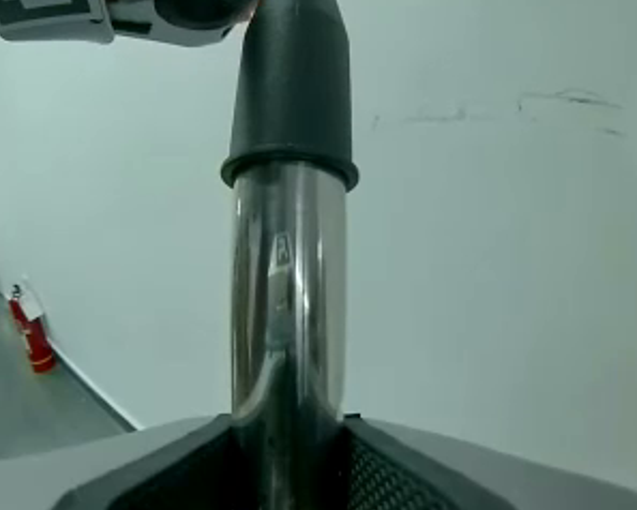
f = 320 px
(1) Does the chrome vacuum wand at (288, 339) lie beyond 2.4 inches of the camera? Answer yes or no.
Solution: yes
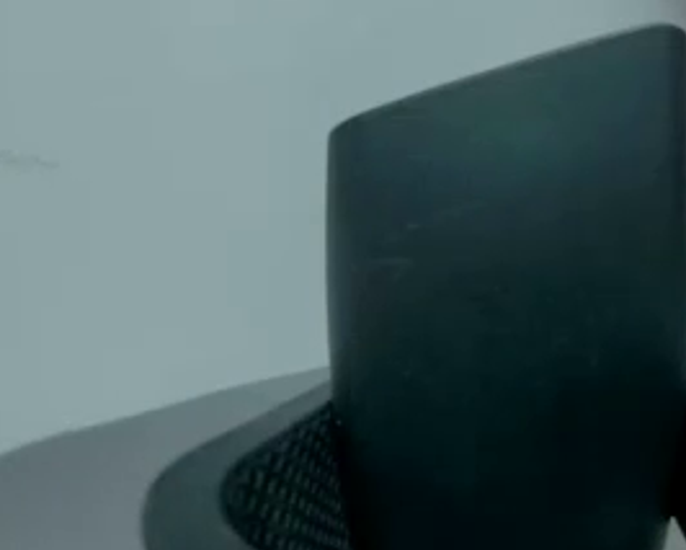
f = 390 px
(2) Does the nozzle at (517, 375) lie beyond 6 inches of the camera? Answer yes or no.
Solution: no
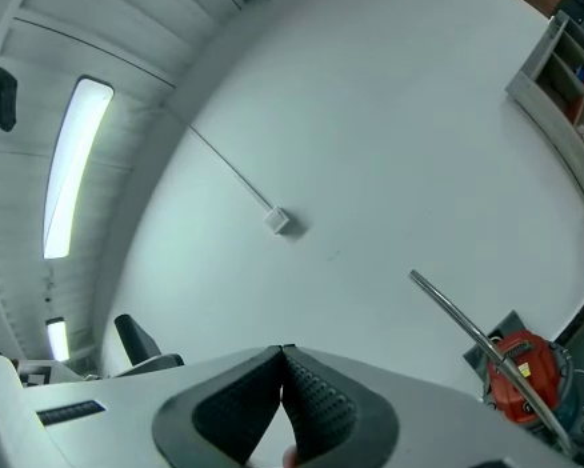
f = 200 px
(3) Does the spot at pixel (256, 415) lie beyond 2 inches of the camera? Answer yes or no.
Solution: yes
